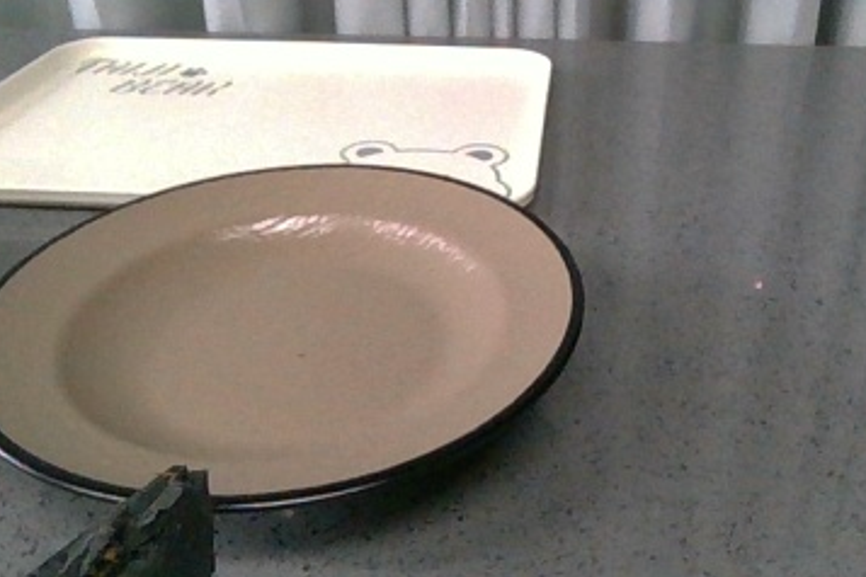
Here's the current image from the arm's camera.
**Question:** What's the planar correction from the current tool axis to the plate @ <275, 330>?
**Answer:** 101 millimetres to the left, 140 millimetres down

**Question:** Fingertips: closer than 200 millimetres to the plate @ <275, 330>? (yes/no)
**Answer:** No

